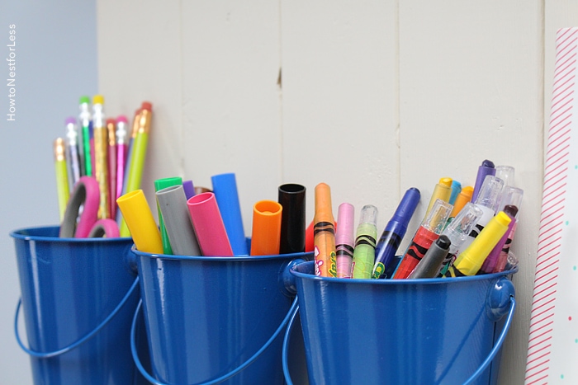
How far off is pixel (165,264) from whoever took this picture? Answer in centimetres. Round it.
Around 52cm.

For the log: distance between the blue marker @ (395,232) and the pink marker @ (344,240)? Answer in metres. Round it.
It comes to 0.03m.

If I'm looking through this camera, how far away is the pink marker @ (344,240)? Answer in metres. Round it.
It's 0.51m away.

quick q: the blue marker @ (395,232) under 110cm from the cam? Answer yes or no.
Yes.

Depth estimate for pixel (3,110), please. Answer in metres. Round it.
Maybe 0.74m.

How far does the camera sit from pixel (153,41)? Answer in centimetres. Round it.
Close to 73cm.

